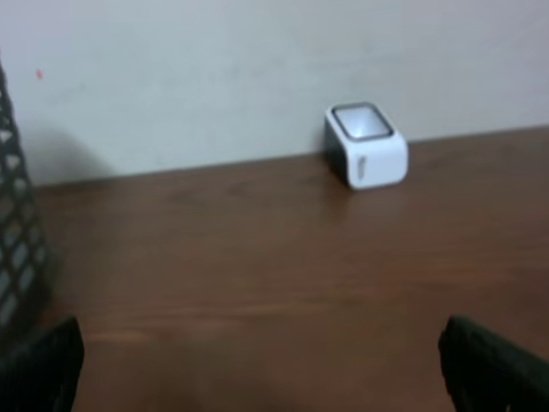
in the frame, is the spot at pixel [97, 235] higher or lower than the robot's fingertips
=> higher
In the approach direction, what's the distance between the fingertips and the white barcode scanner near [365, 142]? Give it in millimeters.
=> 413 millimeters
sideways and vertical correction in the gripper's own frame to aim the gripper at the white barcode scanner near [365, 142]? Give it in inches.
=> right: 5.6 inches and down: 2.7 inches
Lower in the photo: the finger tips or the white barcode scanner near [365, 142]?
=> the finger tips
